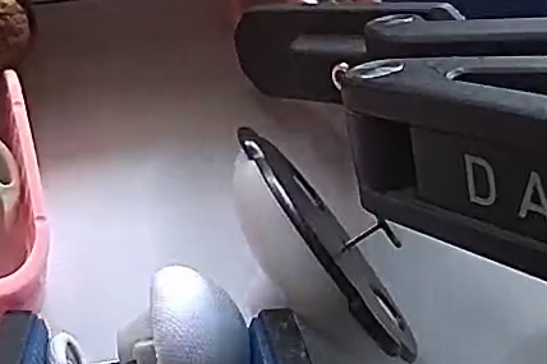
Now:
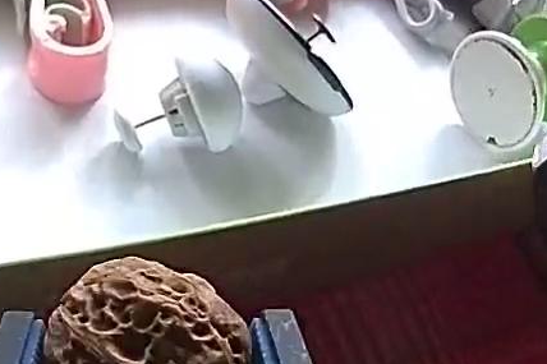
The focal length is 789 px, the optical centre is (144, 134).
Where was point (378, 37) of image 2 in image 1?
hidden
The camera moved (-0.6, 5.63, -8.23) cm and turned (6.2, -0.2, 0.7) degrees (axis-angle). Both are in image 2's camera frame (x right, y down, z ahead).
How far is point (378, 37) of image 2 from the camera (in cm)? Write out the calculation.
Match in image 1: hidden, so can't triangulate
Estimated depth ≈ 23.9 cm
